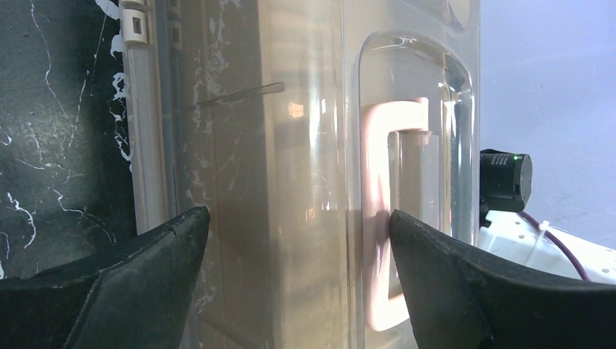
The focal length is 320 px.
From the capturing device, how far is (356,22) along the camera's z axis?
0.12 meters

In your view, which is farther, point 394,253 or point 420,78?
point 420,78

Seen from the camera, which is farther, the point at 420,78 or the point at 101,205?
the point at 101,205

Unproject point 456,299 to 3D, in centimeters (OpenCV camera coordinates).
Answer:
(4.2, 3.3, 8.4)

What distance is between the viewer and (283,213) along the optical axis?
11.5 centimetres

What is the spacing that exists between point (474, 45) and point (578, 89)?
62.1cm

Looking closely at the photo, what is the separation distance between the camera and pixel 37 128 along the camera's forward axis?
8.76 inches

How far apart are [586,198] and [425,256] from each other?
2.590 ft

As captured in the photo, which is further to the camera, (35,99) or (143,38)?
(35,99)

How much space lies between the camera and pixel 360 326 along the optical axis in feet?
0.46

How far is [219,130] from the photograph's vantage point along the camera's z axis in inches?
5.22

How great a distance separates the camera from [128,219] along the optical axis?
0.27 metres

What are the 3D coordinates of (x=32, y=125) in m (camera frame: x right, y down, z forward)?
(-0.192, -0.037, 0.221)

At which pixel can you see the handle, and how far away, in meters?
(378, 218), 0.142 meters

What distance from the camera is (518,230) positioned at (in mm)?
404

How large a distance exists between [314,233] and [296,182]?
0.068ft

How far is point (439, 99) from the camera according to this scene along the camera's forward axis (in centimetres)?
18.5
